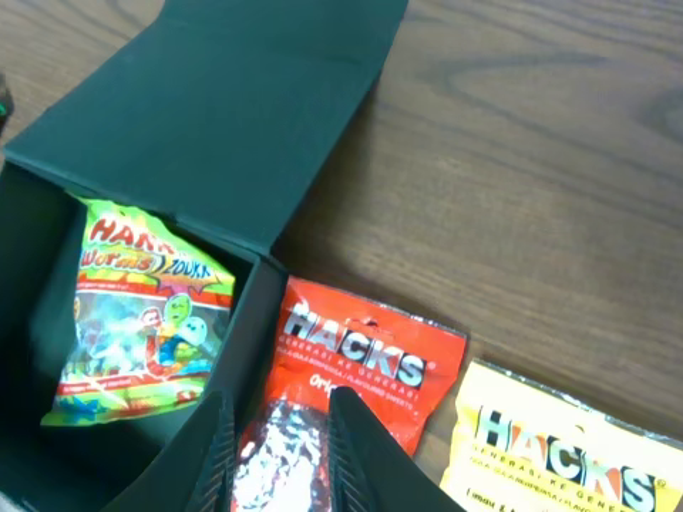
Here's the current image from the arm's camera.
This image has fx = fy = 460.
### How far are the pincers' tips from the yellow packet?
approx. 8.7 inches

